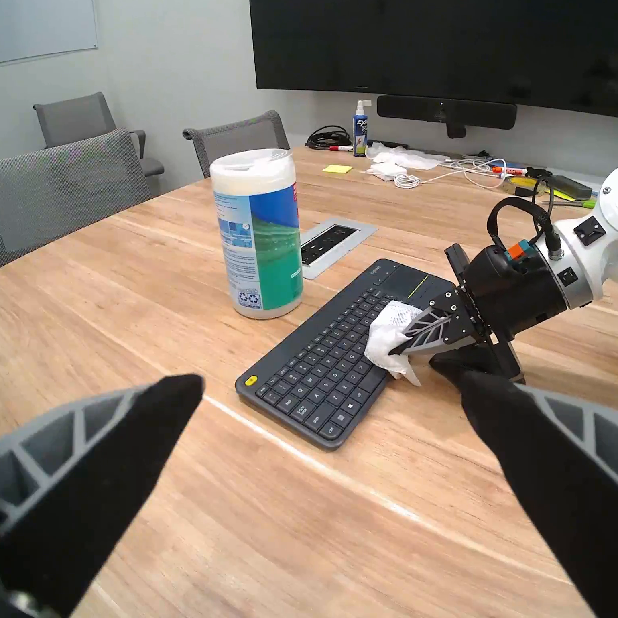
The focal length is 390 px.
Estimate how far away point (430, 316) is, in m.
0.394
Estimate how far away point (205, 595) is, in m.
0.255
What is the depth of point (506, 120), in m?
1.140
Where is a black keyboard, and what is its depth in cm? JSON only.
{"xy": [315, 382], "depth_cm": 42.0}
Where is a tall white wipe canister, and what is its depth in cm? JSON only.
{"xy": [254, 183], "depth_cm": 45.0}
